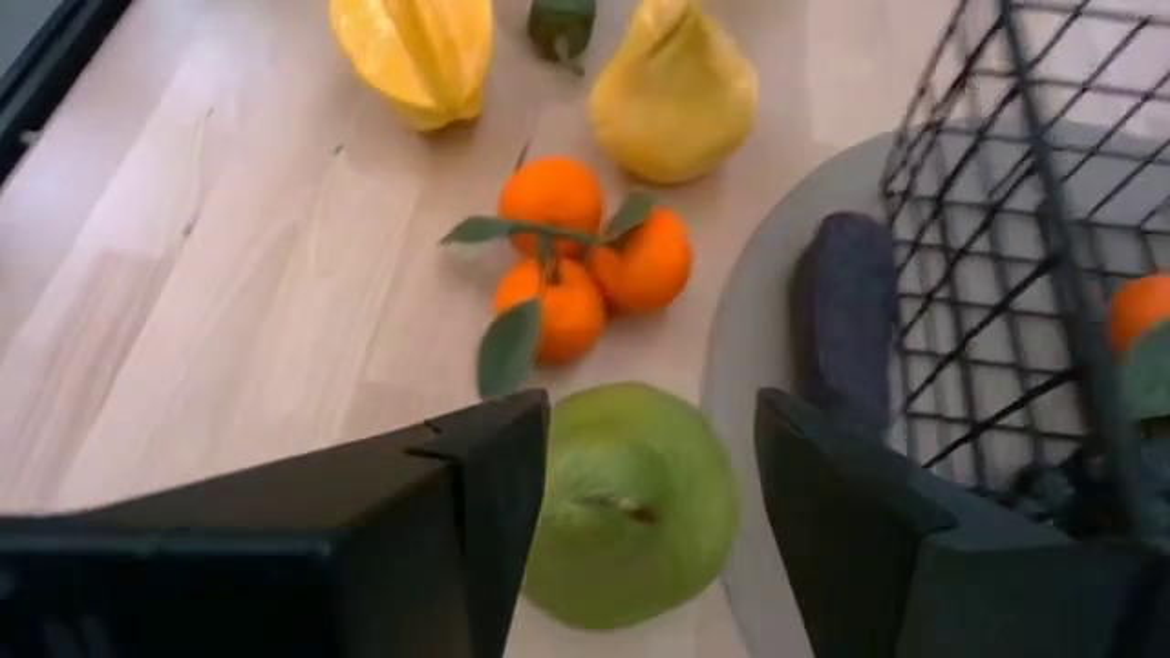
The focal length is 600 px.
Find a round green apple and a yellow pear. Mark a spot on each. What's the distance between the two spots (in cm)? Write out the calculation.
Round green apple: at (640, 512), depth ≈ 14.6 cm
Yellow pear: at (677, 90), depth ≈ 24.0 cm
Difference in the image plane ≈ 14.3 cm
Depth difference = 24.0 - 14.6 = 9.4 cm
Straight-line distance = sqrt(difference in the image plane^2 + depth difference^2) = sqrt(14.3^2 + 9.4^2) = 17.1 cm
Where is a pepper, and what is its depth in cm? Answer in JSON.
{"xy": [554, 39], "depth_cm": 30.7}
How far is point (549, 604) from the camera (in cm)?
16.5
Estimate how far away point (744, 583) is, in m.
0.214
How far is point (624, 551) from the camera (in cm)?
14.7
